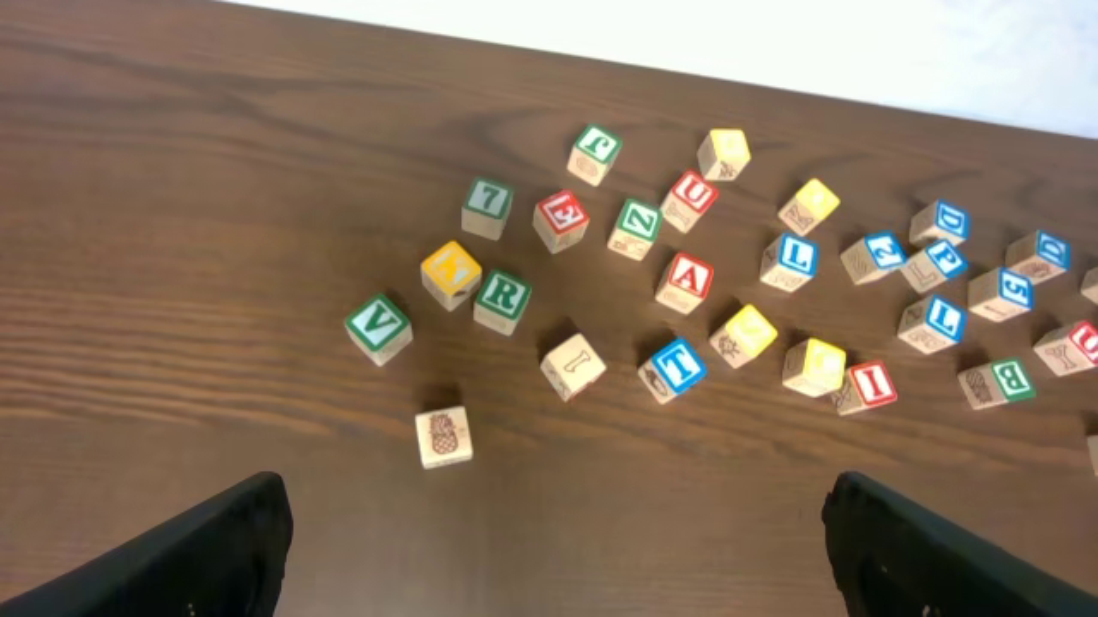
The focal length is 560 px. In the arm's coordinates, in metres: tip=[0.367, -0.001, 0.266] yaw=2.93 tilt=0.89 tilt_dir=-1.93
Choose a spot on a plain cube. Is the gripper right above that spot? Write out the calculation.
Plain cube: pixel (443, 436)
Where the gripper would land: (468, 541)
Gap right in the picture ≈ -0.019 m
Gap up in the picture ≈ 0.057 m
Picture right, in the arm's axes = (cos(yaw), sin(yaw)) = (cos(2.93), sin(2.93)) = (-0.978, 0.210)
Picture up, in the arm's axes = (-sin(yaw), cos(yaw)) = (-0.210, -0.978)
Move = gap right · picture right + gap up · picture up = -0.019 · (-0.978, 0.210) + 0.057 · (-0.210, -0.978) = (0.007, -0.060) m
New position = tip + move = (0.367, -0.001) + (0.007, -0.060) = (0.374, -0.061) m
Length of the move = √(0.007² + (-0.060)²) = 0.060 m
Lined up (within 0.02 m)? 0.060 ≥ 0.02, so no
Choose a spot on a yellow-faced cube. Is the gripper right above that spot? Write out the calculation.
Yellow-faced cube: pixel (450, 271)
Where the gripper would land: (468, 541)
Gap right in the picture ≈ -0.026 m
Gap up in the picture ≈ 0.166 m
Picture right, in the arm's axes = (cos(yaw), sin(yaw)) = (cos(2.93), sin(2.93)) = (-0.978, 0.210)
Picture up, in the arm's axes = (-sin(yaw), cos(yaw)) = (-0.210, -0.978)
Move = gap right · picture right + gap up · picture up = -0.026 · (-0.978, 0.210) + 0.166 · (-0.210, -0.978) = (-0.009, -0.168) m
New position = tip + move = (0.367, -0.001) + (-0.009, -0.168) = (0.358, -0.169) m
Length of the move = √((-0.009)² + (-0.168)²) = 0.168 m
Lined up (within 0.02 m)? 0.168 ≥ 0.02, so no
